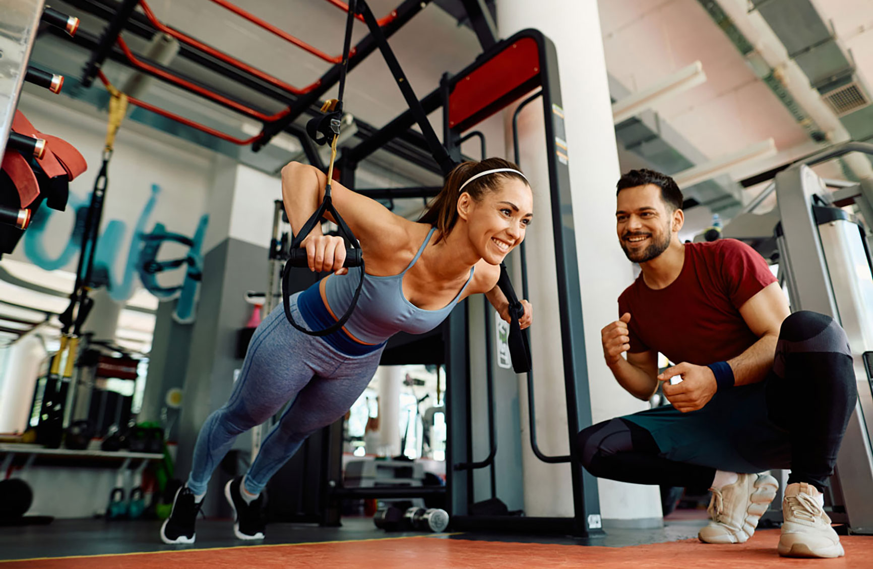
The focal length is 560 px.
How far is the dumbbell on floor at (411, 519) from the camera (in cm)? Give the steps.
Edge pixels: (373, 517), (448, 520)
Physical span ≈ 37.2 cm
Span in the image = √((448 - 373)² + (520 - 517)²) = 75 px
Depth = focal length × physical span / span in the image = 560 × 37.2 / 75 = 277.8 cm
